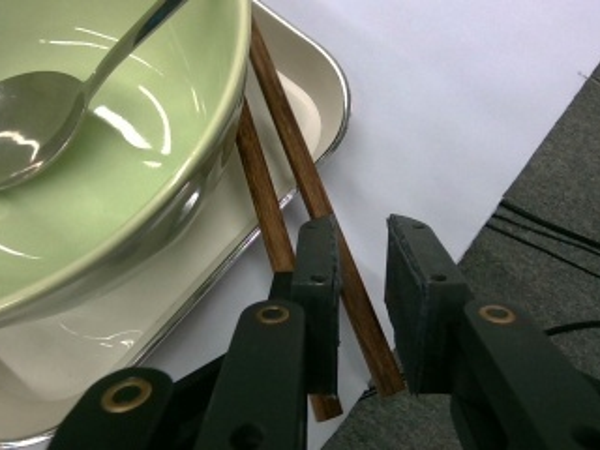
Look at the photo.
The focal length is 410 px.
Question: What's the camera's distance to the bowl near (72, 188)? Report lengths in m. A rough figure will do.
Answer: 0.13

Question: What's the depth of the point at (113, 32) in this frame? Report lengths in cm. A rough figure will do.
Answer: 13

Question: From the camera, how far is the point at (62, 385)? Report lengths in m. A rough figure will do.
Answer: 0.12

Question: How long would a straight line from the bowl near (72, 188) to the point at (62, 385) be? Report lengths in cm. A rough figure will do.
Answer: 6

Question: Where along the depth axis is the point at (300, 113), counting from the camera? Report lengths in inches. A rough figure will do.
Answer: 6

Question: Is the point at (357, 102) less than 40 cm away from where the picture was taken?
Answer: Yes

